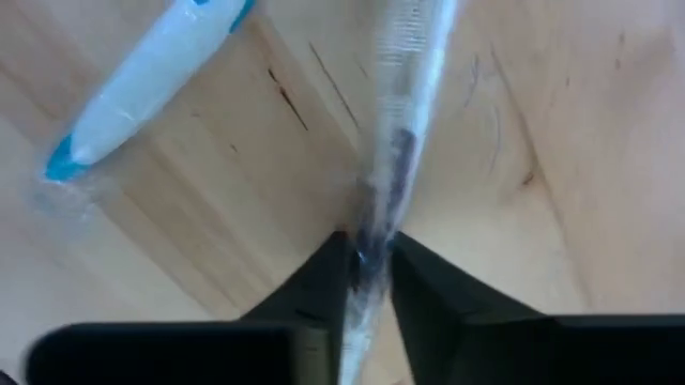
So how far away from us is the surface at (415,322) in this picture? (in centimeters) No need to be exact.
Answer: About 8 centimeters.
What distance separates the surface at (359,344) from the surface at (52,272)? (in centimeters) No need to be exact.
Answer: About 10 centimeters.
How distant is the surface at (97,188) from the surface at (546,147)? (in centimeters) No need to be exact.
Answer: About 13 centimeters.
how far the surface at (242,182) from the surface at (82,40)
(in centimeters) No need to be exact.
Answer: About 5 centimeters.
